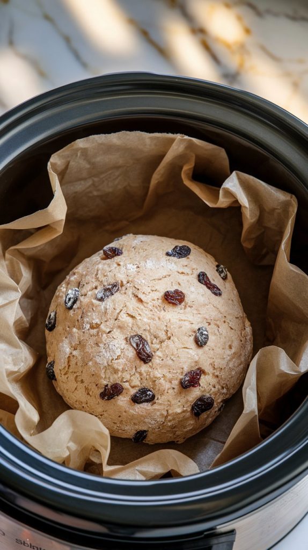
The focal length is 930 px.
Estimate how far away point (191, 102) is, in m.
0.80
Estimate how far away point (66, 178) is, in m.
0.83
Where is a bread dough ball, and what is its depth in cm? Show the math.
Position in the image: (148, 339)
Edges: (92, 256), (207, 425)
Apparent size = √((207 - 92)² + (425 - 256)²) = 204 px
Actual size ≈ 17.0 cm
Depth = focal length · actual size / apparent size = 930 · 17.0 / 204 = 77.5 cm
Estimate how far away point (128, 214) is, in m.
0.88
